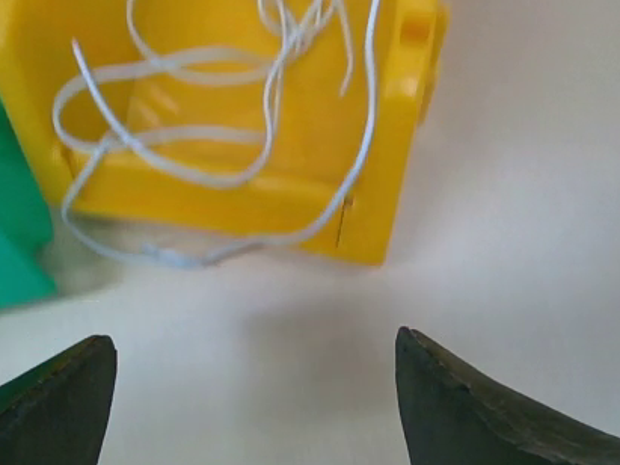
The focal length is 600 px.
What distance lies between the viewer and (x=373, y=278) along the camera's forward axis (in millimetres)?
220

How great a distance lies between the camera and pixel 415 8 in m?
0.150

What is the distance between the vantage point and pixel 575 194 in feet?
0.711

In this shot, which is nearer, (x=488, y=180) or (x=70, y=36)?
(x=70, y=36)

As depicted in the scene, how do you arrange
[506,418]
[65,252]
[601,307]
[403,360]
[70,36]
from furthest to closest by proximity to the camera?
1. [65,252]
2. [601,307]
3. [70,36]
4. [403,360]
5. [506,418]

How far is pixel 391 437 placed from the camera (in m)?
0.213

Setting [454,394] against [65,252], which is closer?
[454,394]

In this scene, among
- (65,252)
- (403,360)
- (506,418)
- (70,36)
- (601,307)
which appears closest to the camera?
(506,418)

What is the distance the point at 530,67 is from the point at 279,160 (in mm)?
96

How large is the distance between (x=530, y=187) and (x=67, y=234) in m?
0.177

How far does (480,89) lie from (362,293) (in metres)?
0.085

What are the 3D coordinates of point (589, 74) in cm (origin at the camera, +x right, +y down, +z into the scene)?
(9.9, -5.6, 22.0)

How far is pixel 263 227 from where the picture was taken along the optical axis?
190 millimetres

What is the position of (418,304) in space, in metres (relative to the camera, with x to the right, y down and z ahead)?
(0.039, 0.026, 0.217)

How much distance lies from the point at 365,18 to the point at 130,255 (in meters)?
0.125

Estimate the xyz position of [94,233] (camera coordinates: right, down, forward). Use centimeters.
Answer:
(-8.6, 0.0, 23.2)

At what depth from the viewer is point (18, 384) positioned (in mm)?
103

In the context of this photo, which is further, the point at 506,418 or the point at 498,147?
the point at 498,147

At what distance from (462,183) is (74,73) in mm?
137

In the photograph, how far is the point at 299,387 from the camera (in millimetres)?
218

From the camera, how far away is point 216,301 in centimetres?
22.4

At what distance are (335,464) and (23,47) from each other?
0.170 meters

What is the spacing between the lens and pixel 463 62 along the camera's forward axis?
0.225m
